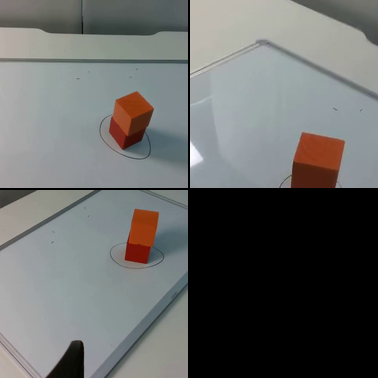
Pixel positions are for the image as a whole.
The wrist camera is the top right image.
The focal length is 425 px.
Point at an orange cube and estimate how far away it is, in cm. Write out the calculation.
Position in the image: (318, 163)
Edges: (292, 173), (336, 182)
Span in pixels = √((336 − 292)² + (182 − 173)²) = 45 px
Actual span ≈ 4.8 cm
Depth = focal length × actual span ÷ span in pixels = 425 × 4.8 ÷ 45 = 45.3 cm
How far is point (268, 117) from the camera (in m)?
0.666
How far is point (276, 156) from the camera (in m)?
0.599
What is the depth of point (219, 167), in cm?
58.1
